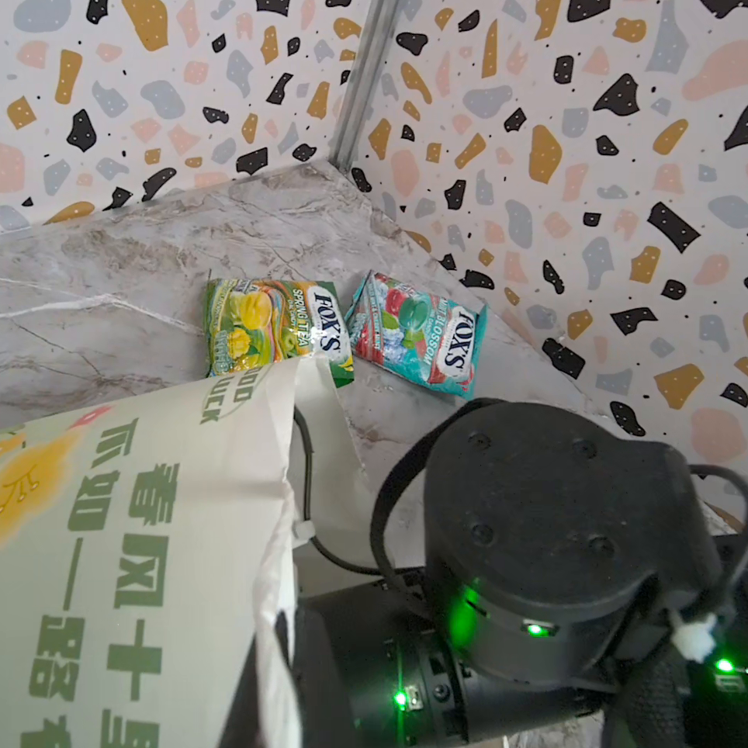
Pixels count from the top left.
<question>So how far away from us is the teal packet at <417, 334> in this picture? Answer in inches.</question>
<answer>approx. 21.6 in</answer>
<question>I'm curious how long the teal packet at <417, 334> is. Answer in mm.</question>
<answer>approx. 142 mm</answer>
